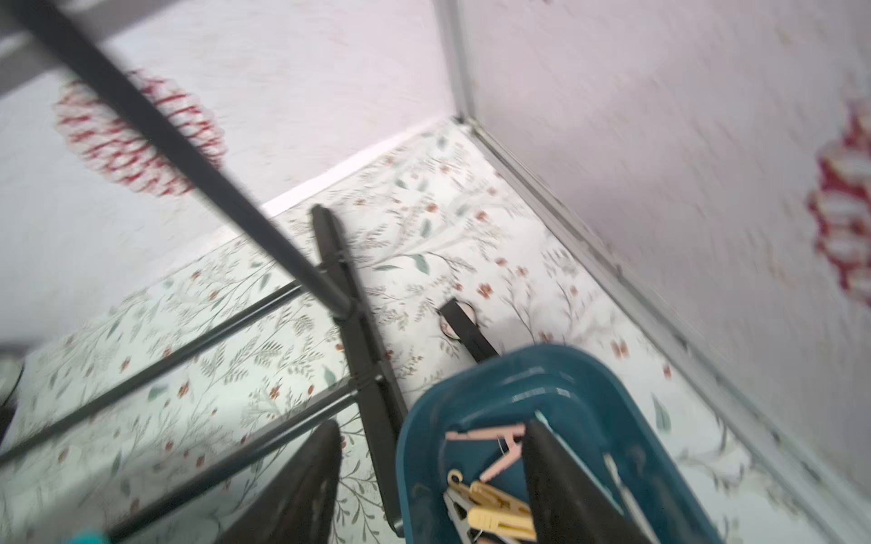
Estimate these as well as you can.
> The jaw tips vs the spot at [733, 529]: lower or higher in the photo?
The jaw tips are higher in the photo.
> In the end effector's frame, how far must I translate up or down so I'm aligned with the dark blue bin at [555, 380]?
The TCP, moving up or down in gripper coordinates to center on the dark blue bin at [555, 380], needs to go 112 mm down.
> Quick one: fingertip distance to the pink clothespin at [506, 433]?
184 mm in a straight line.
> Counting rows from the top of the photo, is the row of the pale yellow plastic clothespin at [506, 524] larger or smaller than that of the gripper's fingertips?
The row number is larger for the pale yellow plastic clothespin at [506, 524].
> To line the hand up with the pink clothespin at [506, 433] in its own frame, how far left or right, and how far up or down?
It's 60 mm right and 139 mm down in the gripper's frame.
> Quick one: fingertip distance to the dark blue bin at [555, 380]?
202 mm in a straight line.
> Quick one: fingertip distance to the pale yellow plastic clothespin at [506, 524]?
176 mm in a straight line.
